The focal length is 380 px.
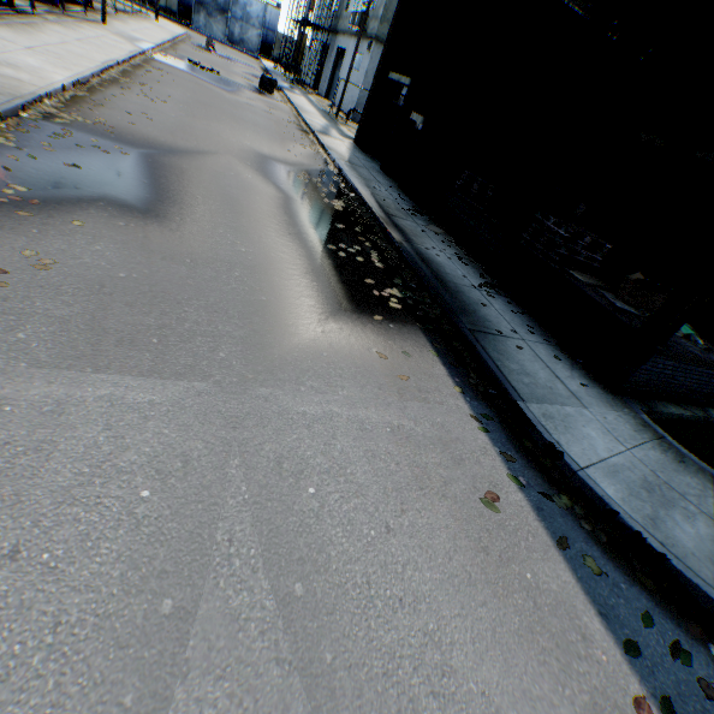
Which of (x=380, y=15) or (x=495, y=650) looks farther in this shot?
(x=380, y=15)

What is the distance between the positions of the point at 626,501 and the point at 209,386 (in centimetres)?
485

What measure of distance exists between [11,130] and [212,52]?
111ft

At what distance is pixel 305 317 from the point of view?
17.8ft

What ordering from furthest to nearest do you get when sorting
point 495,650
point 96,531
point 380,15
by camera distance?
point 380,15
point 495,650
point 96,531

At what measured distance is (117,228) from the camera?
546 centimetres

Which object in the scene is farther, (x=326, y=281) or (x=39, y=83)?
(x=39, y=83)

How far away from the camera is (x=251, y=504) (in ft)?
9.82

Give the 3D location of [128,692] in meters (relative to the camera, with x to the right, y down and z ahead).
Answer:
(-1.18, 1.73, 1.96)

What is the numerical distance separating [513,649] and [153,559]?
267 cm

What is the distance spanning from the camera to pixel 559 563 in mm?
3640

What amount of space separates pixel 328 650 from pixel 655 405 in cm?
743

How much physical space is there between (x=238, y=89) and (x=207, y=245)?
66.9ft

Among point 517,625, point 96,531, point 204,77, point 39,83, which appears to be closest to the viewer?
point 96,531

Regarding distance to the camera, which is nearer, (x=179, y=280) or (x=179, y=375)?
(x=179, y=375)

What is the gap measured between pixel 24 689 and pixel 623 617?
4371mm

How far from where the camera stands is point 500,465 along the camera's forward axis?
175 inches

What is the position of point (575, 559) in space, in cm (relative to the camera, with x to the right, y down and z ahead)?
(215, 199, 374)

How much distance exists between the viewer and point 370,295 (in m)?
6.81

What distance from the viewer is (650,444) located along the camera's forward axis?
581cm

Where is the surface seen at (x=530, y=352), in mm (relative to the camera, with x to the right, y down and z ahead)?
(3111, -71, 6879)

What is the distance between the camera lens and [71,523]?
2.46m

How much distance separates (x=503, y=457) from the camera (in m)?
4.59
